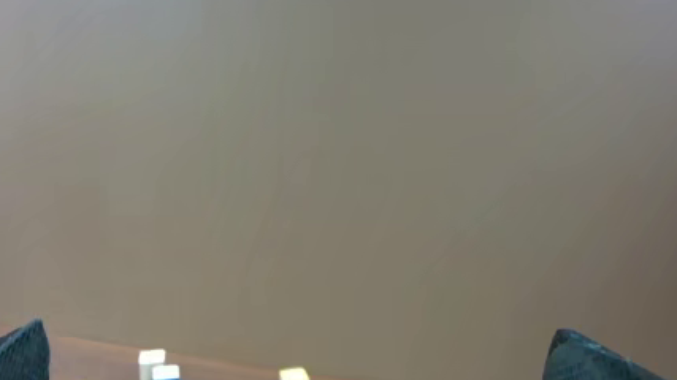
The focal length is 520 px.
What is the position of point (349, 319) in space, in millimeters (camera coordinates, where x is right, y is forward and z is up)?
(13, 662, -163)

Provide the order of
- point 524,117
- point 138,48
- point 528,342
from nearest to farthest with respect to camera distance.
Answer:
point 524,117, point 528,342, point 138,48

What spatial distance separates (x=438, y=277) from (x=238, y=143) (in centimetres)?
29.9

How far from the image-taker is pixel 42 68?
2.291 ft

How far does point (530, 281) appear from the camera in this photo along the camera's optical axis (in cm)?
61.0

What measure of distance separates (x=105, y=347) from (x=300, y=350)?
0.956ft

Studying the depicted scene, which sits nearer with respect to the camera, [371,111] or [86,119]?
[371,111]

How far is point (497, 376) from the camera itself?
0.634 m

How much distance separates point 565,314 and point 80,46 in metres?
0.705

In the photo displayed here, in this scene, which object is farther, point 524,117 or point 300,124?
point 300,124

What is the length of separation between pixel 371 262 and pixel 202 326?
0.260 metres

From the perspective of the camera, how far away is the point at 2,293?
0.776 m

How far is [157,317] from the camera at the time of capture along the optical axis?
722 mm

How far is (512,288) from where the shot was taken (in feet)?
2.017

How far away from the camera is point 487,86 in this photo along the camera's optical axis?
1.917ft

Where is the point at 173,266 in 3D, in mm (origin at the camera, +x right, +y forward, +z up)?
(-230, 705, -107)

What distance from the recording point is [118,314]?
28.95 inches

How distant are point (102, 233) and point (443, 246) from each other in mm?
474

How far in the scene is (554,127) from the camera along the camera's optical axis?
22.76 inches

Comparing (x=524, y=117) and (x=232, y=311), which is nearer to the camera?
(x=524, y=117)

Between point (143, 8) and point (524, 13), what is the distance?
1.537 feet

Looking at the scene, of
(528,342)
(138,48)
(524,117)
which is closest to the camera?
(524,117)

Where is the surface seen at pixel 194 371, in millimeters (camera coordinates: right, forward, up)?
(-191, 676, -239)
